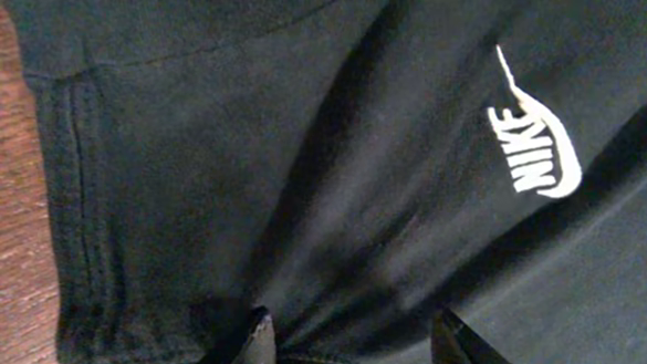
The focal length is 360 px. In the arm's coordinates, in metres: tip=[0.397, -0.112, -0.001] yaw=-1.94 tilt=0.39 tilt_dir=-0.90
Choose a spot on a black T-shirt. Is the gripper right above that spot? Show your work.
Black T-shirt: at (355, 164)
Going straight down, the gripper lands at: (342, 304)
Offset right in the image ≈ 0.004 m
Offset up in the image ≈ 0.043 m
Image right, in the arm's axes = (cos(yaw), sin(yaw)) = (cos(-1.94), sin(-1.94)) = (-0.361, -0.933)
Image up, in the arm's axes = (-sin(yaw), cos(yaw)) = (0.933, -0.361)
Move = offset right × image right + offset up × image up = 0.004 × (-0.361, -0.933) + 0.043 × (0.933, -0.361) = (0.039, -0.019) m
New position = tip + move = (0.397, -0.112) + (0.039, -0.019) = (0.436, -0.131) m
Length of the move = √(0.039² + (-0.019)²) = 0.043 m
Lined up (within 0.02 m)? 0.043 ≥ 0.02, so no
